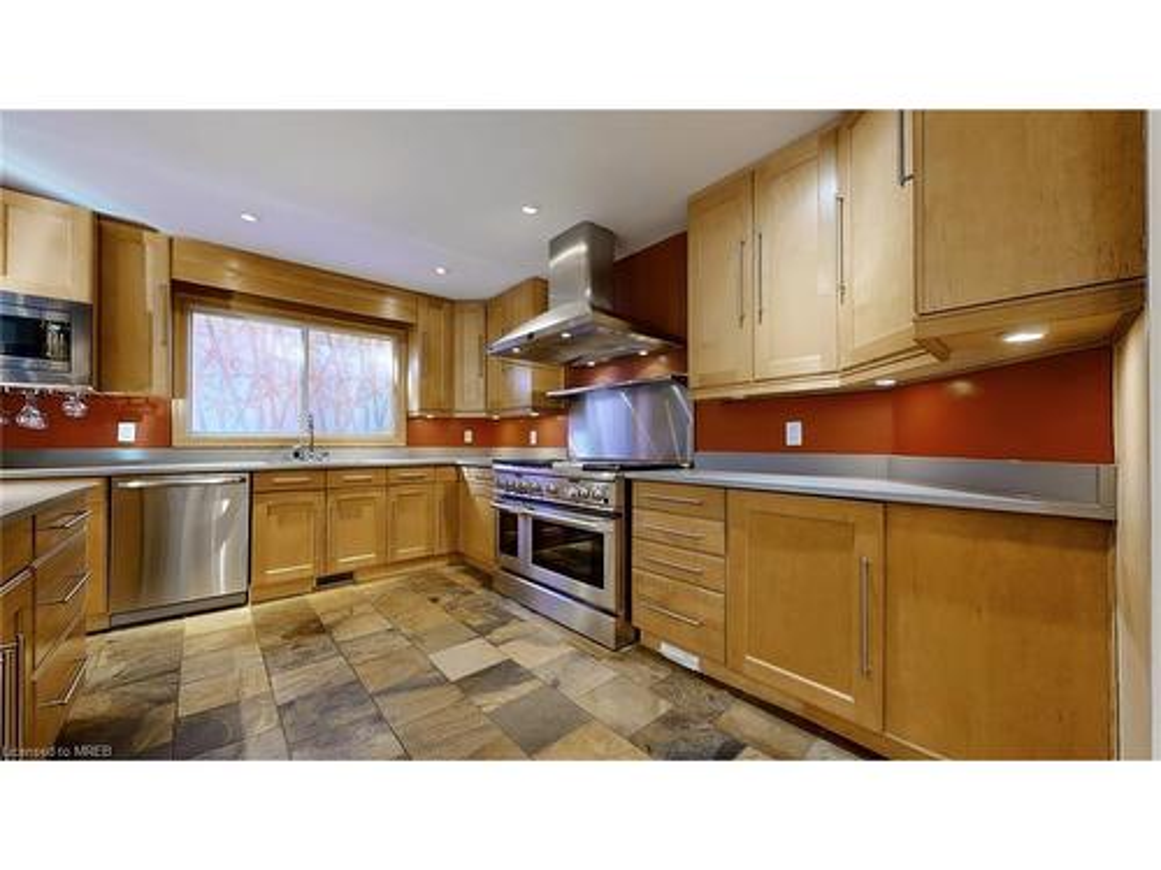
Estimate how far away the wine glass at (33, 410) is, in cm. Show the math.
Edge pixels: (31, 389), (31, 430)
Actual size ≈ 21.5 cm
Size in the image = 430 − 389 = 41 px
Focal length ≈ 410 px
Distance = focal length × actual size ÷ size in the image = 410 × 21.5 ÷ 41 = 215.0 cm
